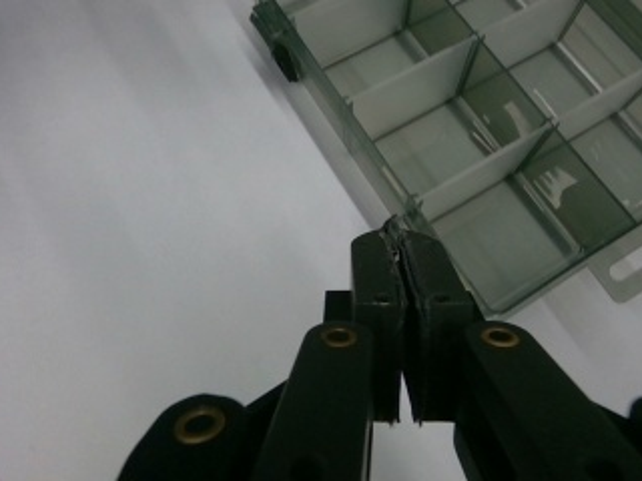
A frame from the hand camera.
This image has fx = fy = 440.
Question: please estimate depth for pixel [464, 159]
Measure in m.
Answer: About 0.199m from the camera.

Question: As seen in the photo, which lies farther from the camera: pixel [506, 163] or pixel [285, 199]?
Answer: Pixel [285, 199] is deeper.

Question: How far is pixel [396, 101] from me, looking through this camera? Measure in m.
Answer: About 0.183m from the camera.

